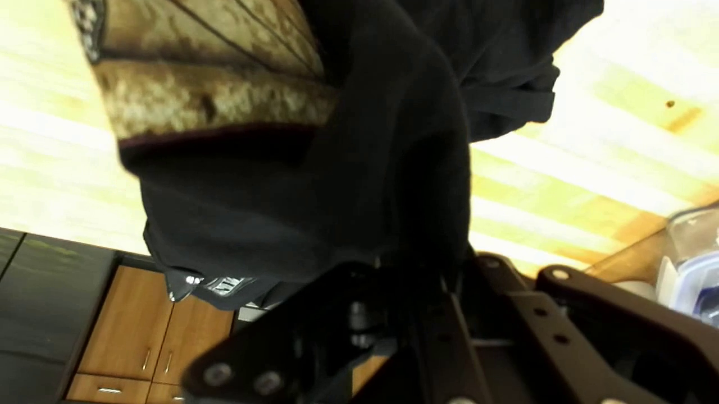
The range from the camera to the spot at [561, 49] is 27.2 centimeters.
The depth at the spot at [18, 174] is 35.7 centimeters.
In this image, the depth of the spot at [546, 173] is roughly 37.3 centimeters.
Behind the spot at [420, 114], at a greater camera distance, sits the spot at [74, 356], by 179.8 centimeters.
The depth of the spot at [701, 258] is 38.3 centimeters.
The spot at [701, 287] sits 41.9 centimeters from the camera.
